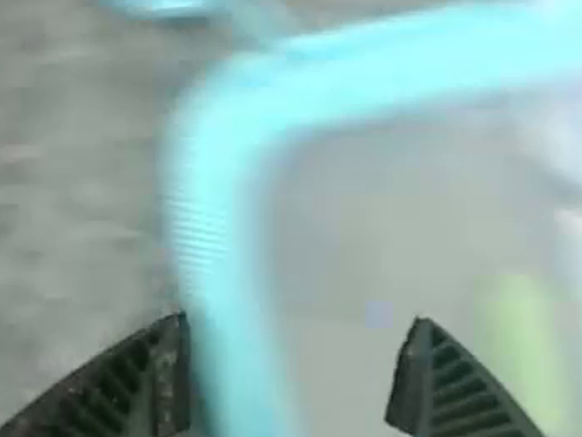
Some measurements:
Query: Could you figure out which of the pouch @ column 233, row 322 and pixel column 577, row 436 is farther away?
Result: pixel column 577, row 436
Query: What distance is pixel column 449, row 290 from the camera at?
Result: ~0.181 m
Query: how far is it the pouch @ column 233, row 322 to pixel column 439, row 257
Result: ~0.053 m
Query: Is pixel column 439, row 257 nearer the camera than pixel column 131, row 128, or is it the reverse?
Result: pixel column 131, row 128
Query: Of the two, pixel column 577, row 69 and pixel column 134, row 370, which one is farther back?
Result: pixel column 577, row 69
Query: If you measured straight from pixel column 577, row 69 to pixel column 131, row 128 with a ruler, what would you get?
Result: ~0.112 m
